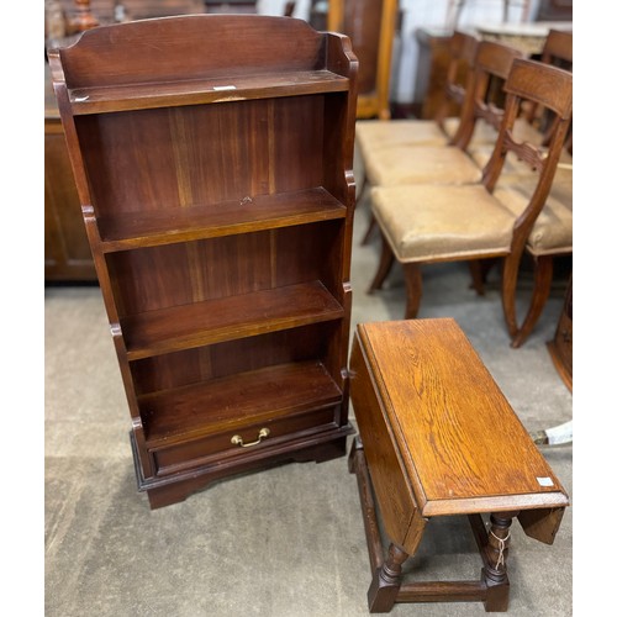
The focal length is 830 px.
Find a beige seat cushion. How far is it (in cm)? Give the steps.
Position in the image: (442, 222)
Edges: (373, 212), (511, 230)
Span in the image = √((511 - 373)² + (230 - 212)²) = 139 px
Actual span ≈ 42.0 cm
Distance from the camera = focal length × actual span / span in the image = 830 × 42.0 / 139 = 250.8 cm
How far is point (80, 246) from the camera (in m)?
2.836
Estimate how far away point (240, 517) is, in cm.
209.0
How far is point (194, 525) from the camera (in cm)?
206.9
